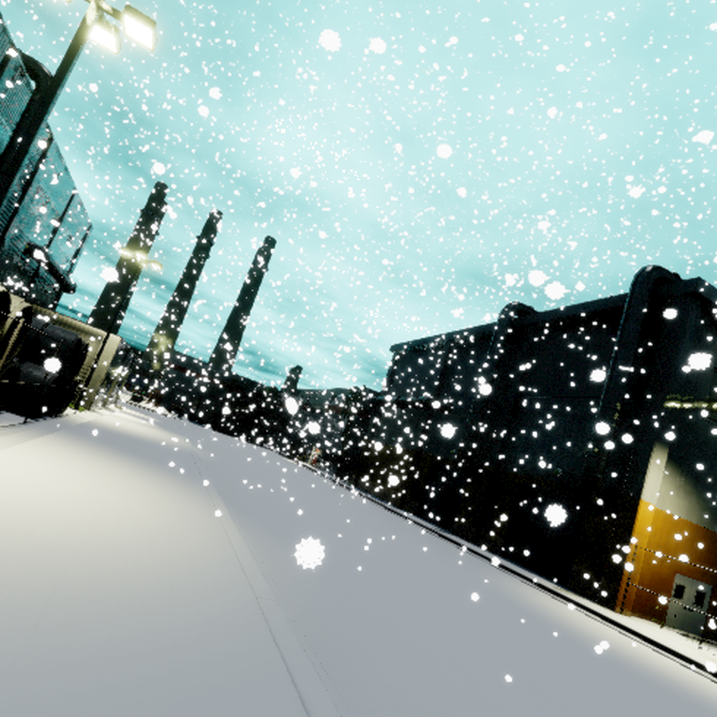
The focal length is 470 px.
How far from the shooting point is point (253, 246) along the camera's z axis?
13.9 metres

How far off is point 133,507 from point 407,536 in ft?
55.1

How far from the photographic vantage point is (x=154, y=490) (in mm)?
11549

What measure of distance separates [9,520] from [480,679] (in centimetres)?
753

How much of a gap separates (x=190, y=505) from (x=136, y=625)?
23.0 feet

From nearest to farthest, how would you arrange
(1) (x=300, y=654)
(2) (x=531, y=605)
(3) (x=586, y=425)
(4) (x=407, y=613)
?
(1) (x=300, y=654)
(4) (x=407, y=613)
(2) (x=531, y=605)
(3) (x=586, y=425)

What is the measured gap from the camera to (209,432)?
6066 centimetres

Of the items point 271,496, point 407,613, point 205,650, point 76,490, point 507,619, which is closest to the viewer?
point 205,650

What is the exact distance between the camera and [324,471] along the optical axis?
56.4 m

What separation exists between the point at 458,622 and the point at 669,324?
19.8m

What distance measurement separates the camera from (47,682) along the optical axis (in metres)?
3.38

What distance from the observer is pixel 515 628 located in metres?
11.8

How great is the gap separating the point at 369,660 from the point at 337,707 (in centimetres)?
188

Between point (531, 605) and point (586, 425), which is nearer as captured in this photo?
point (531, 605)

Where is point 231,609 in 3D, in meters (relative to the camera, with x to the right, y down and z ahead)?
(-1.67, 3.31, 5.94)

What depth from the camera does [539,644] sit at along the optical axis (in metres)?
11.0

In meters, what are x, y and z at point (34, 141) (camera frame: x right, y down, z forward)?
(-6.67, -4.43, 9.63)

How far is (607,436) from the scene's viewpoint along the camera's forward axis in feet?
73.1

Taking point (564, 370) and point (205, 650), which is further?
point (564, 370)

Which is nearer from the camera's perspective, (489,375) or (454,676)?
(454,676)

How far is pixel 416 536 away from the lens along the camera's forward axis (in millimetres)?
24714

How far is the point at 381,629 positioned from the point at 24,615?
228 inches

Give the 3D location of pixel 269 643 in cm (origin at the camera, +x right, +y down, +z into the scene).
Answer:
(-105, 338, 535)
